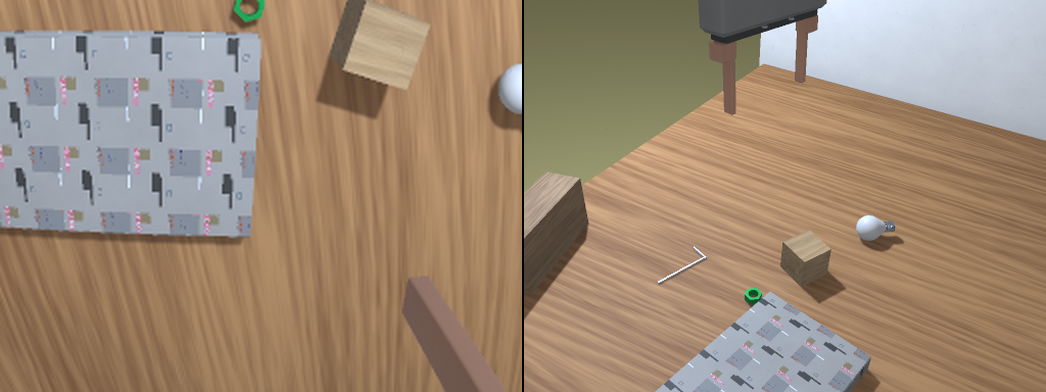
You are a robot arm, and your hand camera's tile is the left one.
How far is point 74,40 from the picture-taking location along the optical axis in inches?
14.49

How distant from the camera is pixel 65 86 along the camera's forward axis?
0.38 metres

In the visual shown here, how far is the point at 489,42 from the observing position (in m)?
0.42

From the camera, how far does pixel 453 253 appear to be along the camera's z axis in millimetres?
492

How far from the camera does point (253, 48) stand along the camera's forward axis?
38.1 cm
